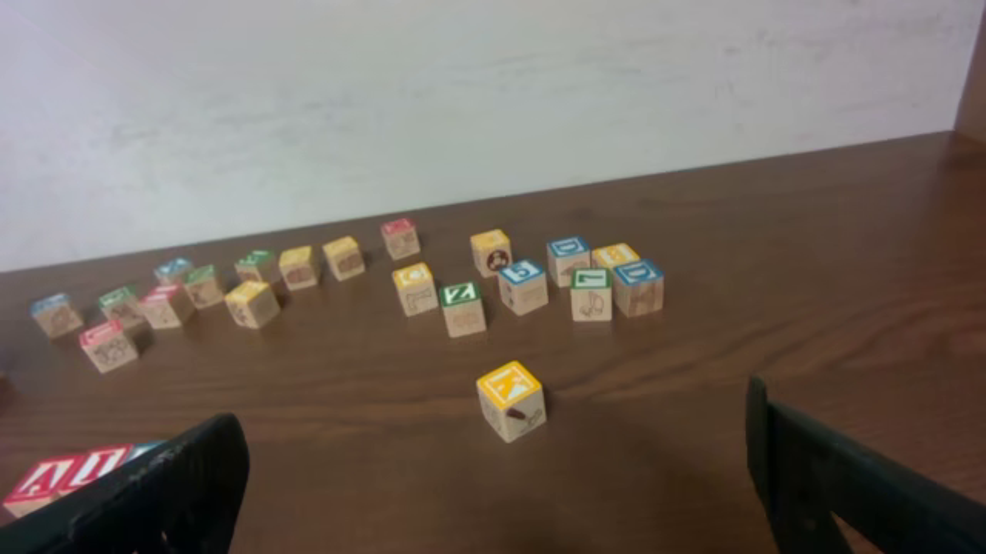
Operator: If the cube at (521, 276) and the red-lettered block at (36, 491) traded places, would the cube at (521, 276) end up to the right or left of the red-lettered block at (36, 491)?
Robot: left
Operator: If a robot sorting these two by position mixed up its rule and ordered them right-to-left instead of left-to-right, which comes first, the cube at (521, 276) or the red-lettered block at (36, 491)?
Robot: the cube
